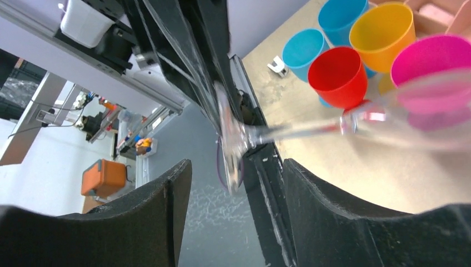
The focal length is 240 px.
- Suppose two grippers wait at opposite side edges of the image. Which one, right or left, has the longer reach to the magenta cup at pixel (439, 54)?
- Left
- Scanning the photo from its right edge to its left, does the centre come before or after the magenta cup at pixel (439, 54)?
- After
